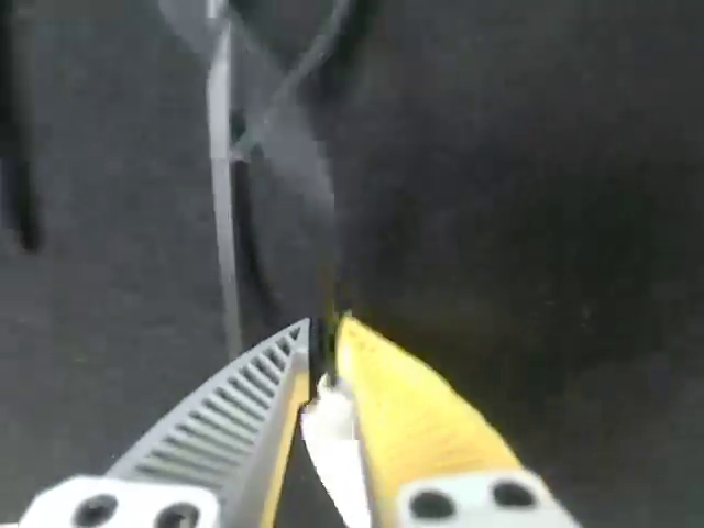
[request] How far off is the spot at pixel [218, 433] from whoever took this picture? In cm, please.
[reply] 8.9
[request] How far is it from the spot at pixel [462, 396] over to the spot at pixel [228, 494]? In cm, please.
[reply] 10.3
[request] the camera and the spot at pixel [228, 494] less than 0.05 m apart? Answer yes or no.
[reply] No
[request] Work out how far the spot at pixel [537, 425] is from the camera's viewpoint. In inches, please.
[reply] 6.5
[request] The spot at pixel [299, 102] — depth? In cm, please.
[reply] 11.7
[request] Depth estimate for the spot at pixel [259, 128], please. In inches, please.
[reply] 4.7
